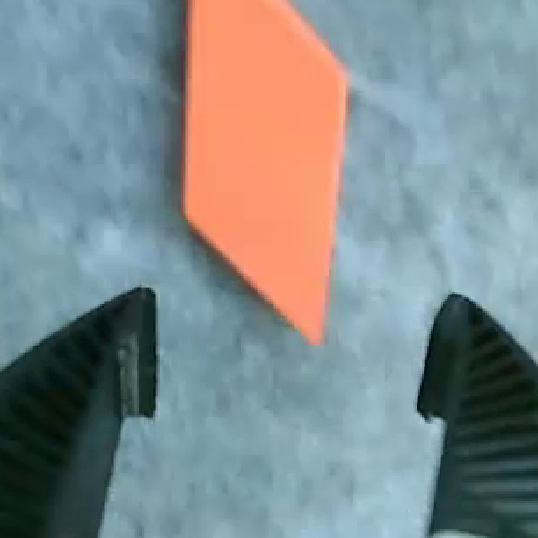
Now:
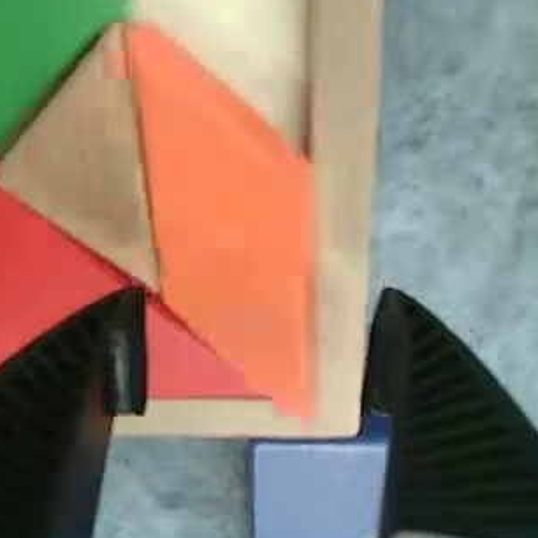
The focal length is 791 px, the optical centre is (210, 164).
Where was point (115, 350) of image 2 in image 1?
on the gripper
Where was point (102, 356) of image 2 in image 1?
on the gripper
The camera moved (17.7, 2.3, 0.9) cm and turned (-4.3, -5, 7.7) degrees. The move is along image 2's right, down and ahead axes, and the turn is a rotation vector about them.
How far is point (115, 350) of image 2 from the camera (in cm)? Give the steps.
Same point in image 1: it moves with the camera, so can't triangulate
Estimated depth ~ 11.1 cm
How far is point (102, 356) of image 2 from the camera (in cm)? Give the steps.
Same point in image 1: it moves with the camera, so can't triangulate
Estimated depth ~ 10.9 cm
